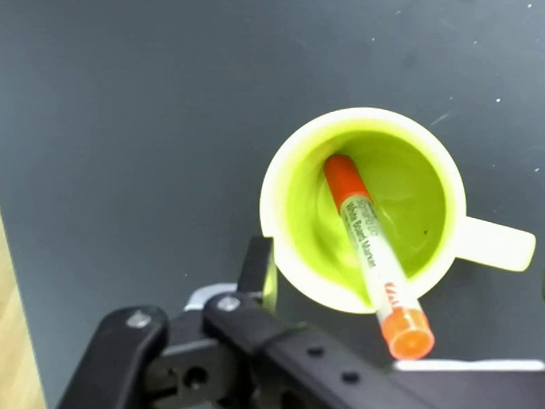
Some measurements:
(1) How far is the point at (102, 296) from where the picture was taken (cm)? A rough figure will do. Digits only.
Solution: 35
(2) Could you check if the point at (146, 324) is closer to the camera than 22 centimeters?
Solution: yes
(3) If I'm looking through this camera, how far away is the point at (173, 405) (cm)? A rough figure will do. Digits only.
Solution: 12
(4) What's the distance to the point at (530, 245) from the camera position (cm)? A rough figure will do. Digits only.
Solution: 21
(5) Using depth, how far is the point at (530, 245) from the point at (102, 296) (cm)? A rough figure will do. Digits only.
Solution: 27
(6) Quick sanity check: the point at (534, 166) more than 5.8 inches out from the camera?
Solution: yes
